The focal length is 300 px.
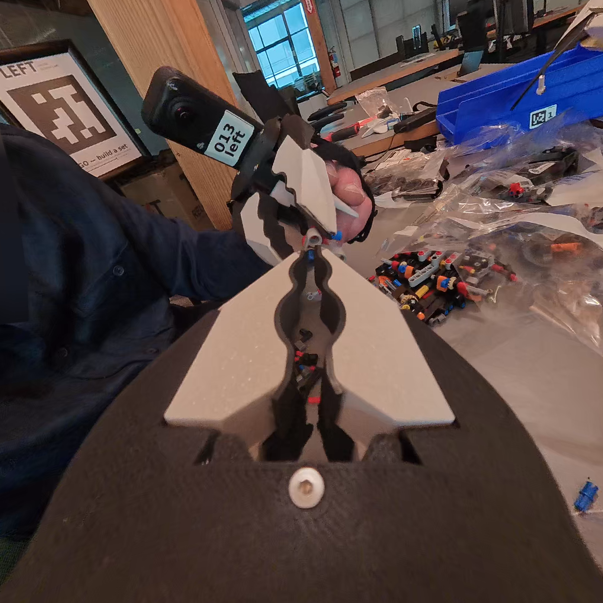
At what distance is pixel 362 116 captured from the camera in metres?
1.233

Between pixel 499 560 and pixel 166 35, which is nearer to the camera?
pixel 499 560

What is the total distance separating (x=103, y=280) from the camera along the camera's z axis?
1.260ft

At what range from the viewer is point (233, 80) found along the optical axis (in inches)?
170.17

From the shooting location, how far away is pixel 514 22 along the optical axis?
1274 mm

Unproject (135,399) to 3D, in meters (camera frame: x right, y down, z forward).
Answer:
(-0.037, 0.022, 0.071)

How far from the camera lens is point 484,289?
29.4 centimetres

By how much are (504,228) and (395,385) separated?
0.269 meters

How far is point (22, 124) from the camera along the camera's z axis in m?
0.666

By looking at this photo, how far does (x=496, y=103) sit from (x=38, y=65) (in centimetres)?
99.6

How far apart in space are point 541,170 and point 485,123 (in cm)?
26.2

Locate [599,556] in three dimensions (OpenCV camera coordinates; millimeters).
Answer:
(143, 121, 148)

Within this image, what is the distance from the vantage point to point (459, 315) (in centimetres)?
28.9

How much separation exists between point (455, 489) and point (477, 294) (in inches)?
10.97

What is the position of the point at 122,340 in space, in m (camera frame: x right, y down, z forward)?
(-0.238, 0.049, 0.414)

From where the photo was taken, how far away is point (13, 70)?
0.647 meters

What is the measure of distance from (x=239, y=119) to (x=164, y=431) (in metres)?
0.246

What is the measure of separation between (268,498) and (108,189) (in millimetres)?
508

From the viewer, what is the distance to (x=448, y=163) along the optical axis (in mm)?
535

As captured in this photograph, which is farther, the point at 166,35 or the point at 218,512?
the point at 166,35

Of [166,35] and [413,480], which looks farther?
[166,35]
